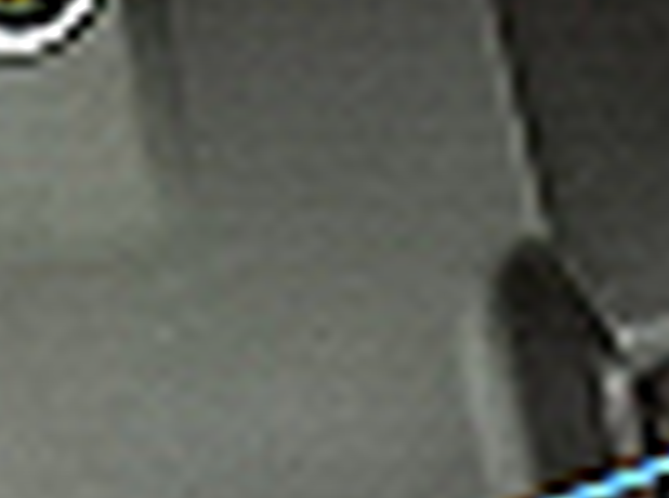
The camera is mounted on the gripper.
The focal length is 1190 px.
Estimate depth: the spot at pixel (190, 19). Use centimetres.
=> 45.0
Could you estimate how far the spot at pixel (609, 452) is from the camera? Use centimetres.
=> 40.9
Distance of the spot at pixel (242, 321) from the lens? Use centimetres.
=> 42.7
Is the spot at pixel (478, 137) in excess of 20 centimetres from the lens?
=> Yes.
